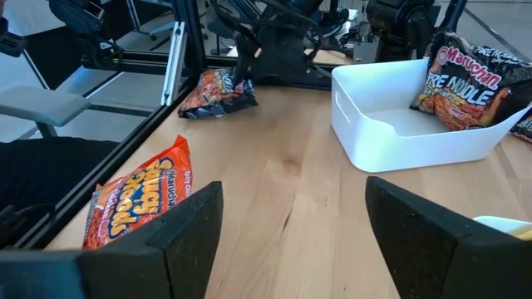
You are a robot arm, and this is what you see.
teleop check: sideways distance from claw to the dark Maruchan noodle packet at pixel (x=477, y=91)? A rough figure will do. About 24 cm to the right.
Should the TCP slide left or right to align with the white tray at pixel (x=394, y=138)? I'm going with right.
Measured only along the gripper's pointing direction, how far away from the fingertips is the white tray at pixel (x=394, y=138)? A rough figure will do. 17 cm along the approach axis.
